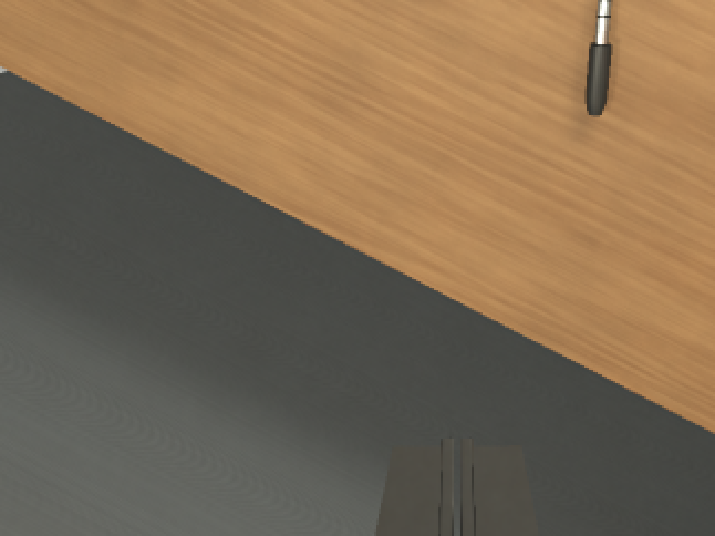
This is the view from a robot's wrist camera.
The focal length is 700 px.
From the camera's viewpoint, is pixel (189, 337) closer in than the plug at (600, 52)? Yes or no?

No

what's the real distance pixel (80, 138) to pixel (344, 295)
Roughly is fine. Tell me briefly.

Best guess: 42 cm.

Depth to pixel (643, 404), please. Roughly is fine. Tell me briefly.

Maybe 93 cm.

how far is the plug at (600, 52) from pixel (643, 404) in real life
Roughly is fine. Tell me briefly.

The distance is about 74 cm.

